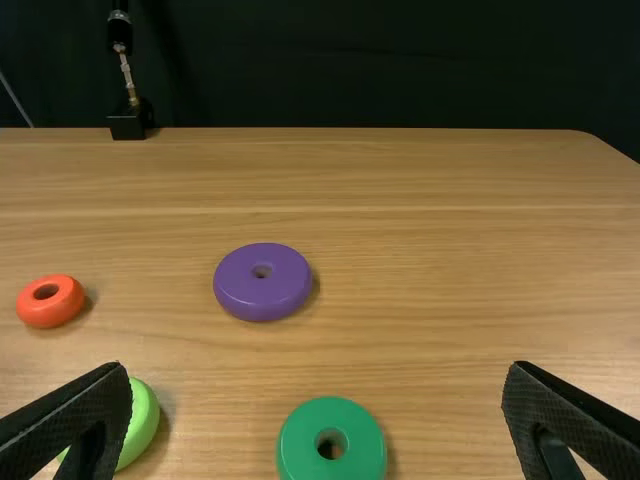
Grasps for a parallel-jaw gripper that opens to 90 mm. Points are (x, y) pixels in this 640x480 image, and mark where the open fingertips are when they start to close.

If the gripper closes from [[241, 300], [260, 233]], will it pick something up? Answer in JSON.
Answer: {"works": false, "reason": "finger_hits_object"}

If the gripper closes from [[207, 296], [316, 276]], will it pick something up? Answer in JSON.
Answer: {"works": true}

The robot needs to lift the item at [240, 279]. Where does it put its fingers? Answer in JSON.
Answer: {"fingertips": [[207, 291], [318, 281]]}

